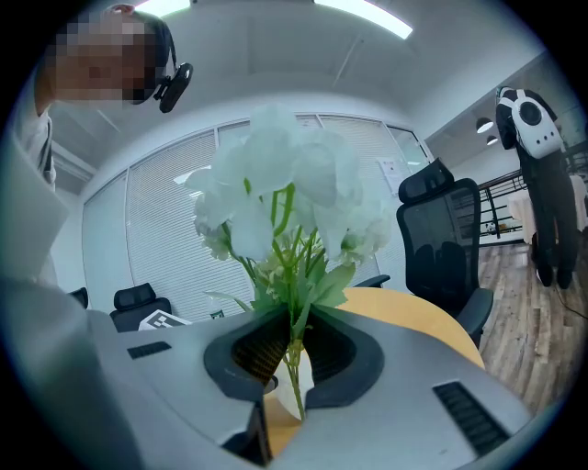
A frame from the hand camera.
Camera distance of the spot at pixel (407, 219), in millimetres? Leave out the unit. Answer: 726
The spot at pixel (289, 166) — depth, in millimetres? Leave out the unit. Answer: 78
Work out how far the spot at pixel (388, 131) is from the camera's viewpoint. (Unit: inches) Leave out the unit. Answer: 61
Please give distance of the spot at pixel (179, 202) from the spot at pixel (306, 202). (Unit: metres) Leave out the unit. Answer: 1.33
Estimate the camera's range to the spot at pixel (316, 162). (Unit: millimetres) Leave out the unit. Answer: 75
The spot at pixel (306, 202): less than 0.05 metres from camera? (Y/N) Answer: N
